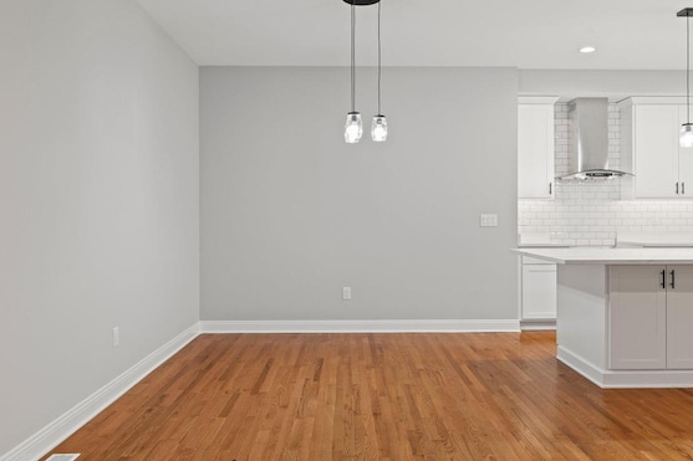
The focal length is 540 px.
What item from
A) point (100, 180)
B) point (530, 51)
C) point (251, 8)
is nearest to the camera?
point (100, 180)

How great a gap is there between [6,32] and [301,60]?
331 centimetres

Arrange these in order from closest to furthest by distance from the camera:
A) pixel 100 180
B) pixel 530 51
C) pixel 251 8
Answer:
1. pixel 100 180
2. pixel 251 8
3. pixel 530 51

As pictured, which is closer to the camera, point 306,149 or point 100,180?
point 100,180

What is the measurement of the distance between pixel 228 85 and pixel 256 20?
1.39m

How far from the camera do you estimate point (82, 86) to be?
3.22 metres

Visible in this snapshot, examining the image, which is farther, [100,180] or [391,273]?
[391,273]

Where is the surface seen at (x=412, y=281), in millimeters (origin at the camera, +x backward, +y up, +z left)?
(-5680, -543, -702)

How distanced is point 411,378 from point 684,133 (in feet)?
9.21

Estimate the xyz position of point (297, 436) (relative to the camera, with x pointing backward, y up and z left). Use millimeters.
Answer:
(-2878, -1109, 260)

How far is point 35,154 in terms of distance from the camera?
8.89 feet

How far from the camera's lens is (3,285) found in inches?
96.0

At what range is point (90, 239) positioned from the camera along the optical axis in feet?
10.7

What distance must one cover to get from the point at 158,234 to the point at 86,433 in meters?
1.85

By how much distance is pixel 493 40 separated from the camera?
488cm

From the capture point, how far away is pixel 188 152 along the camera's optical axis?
5342 mm

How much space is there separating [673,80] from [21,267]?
6.37 meters

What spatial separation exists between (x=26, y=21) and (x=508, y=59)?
4.31m

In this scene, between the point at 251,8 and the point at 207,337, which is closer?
the point at 251,8

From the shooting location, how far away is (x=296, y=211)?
5.70m

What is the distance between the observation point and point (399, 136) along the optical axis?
5694 mm

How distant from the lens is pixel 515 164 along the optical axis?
225 inches

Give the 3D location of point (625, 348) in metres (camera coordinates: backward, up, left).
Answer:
(-3.65, -0.82, -1.93)
